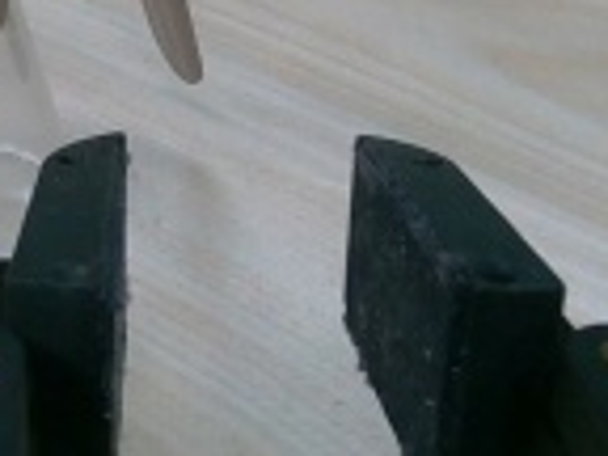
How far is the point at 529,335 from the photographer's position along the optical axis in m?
0.079

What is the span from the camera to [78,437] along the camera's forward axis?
7.6 cm

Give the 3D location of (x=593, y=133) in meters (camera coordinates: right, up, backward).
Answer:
(0.062, 0.021, -0.211)

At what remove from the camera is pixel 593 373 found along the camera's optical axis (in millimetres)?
74

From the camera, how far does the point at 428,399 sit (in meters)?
0.084

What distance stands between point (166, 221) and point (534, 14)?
0.342ft

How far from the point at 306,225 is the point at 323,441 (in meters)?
0.046

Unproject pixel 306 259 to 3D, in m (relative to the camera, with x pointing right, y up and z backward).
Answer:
(0.000, -0.006, -0.194)

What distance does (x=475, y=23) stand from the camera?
22.9 centimetres

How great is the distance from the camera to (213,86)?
219mm

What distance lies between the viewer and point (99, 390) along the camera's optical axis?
7.5 cm

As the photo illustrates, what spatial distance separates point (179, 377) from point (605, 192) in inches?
3.81

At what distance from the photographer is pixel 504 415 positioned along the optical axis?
3.19 inches

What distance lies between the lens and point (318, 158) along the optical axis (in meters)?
0.207

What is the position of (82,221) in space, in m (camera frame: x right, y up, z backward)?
(-0.021, 0.001, -0.084)
